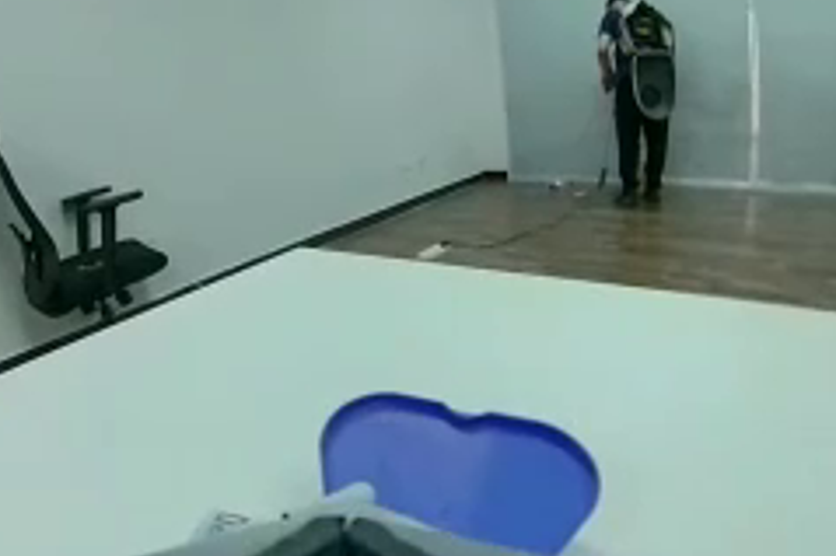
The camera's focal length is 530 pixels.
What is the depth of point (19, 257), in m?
2.098
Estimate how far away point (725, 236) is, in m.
2.563
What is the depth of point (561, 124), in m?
4.225
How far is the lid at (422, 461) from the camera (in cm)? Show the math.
Actual size ≈ 10.7 cm
Endpoints: (319, 437), (595, 501)
Size in pixels = √((595 − 319)² + (501 − 437)²) = 283 px
Depth = focal length × actual size ÷ size in pixels = 530 × 10.7 ÷ 283 = 20.0 cm
